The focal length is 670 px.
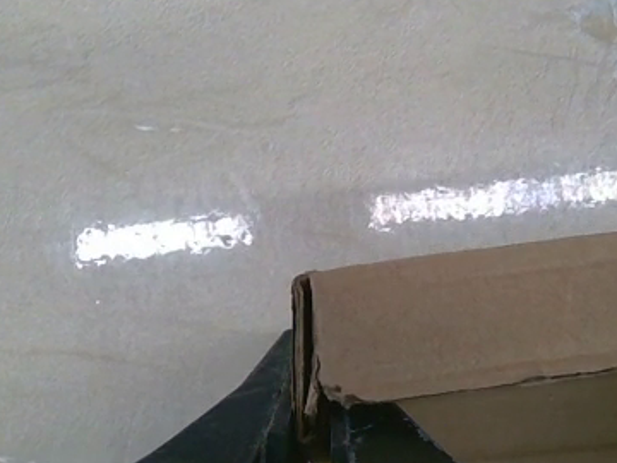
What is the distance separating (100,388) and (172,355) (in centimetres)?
2.3

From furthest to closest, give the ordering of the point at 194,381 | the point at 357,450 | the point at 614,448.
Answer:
the point at 194,381 > the point at 614,448 > the point at 357,450

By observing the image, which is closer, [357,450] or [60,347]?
[357,450]

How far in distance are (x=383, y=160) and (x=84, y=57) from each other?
9.5 cm

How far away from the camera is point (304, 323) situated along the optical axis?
105 mm

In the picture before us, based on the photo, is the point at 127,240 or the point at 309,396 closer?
the point at 309,396

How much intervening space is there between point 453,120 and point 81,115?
0.362 ft

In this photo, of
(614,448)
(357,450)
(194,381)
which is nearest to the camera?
(357,450)

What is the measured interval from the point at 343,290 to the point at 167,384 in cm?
10.6

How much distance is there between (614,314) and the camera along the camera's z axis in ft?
0.32

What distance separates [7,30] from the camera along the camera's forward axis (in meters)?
0.21

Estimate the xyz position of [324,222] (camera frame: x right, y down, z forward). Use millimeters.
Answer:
(5, -3, 195)

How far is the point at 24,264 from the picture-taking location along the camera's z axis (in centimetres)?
20.1

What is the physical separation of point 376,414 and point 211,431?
24 mm

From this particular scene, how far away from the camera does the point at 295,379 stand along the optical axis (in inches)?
4.36

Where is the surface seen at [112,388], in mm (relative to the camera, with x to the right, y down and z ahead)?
(-56, 45, 195)

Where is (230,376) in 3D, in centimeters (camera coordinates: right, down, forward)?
(-2.2, 4.1, 19.2)

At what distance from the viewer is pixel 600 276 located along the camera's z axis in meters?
0.10

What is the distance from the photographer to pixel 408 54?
0.20 metres

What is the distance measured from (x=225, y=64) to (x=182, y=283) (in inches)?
2.60

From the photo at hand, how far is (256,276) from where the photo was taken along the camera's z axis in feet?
0.64

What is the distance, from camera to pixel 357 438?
8.8cm

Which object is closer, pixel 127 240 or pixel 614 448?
pixel 614 448
